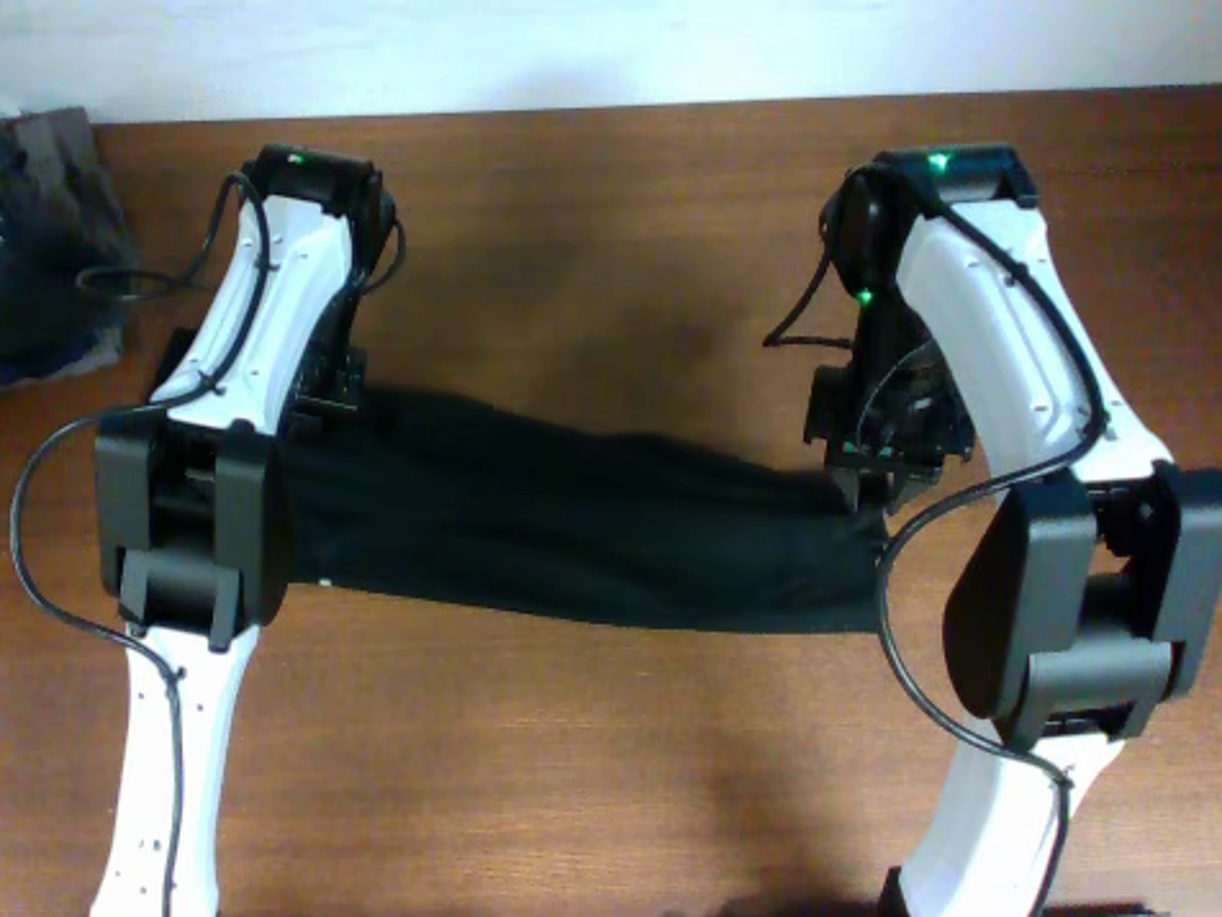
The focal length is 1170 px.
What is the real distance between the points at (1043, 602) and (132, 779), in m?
0.48
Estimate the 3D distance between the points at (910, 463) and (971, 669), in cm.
22.9
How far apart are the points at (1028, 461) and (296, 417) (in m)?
0.52
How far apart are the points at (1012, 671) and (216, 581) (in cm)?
39.6
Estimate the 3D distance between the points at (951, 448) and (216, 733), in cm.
47.7
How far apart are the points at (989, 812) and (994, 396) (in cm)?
21.2
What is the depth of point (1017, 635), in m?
0.51
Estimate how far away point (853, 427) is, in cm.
75.1
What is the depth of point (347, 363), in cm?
88.4
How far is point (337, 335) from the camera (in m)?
0.82
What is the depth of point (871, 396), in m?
0.73
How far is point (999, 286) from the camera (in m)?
0.57
